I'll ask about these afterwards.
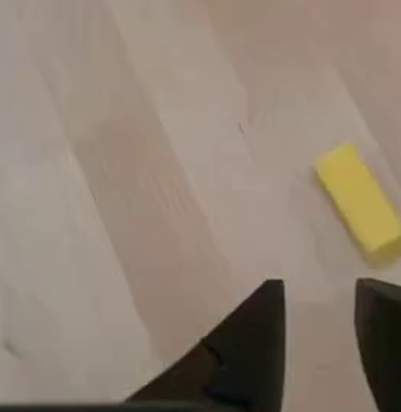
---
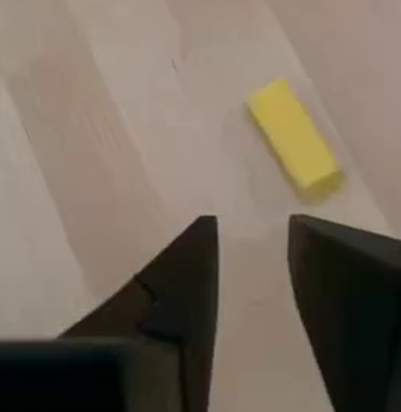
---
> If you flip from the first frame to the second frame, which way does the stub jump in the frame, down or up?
up
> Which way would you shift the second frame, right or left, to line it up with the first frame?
right
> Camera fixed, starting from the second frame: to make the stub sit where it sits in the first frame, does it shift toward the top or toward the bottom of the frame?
toward the bottom
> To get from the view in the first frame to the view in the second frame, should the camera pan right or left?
right
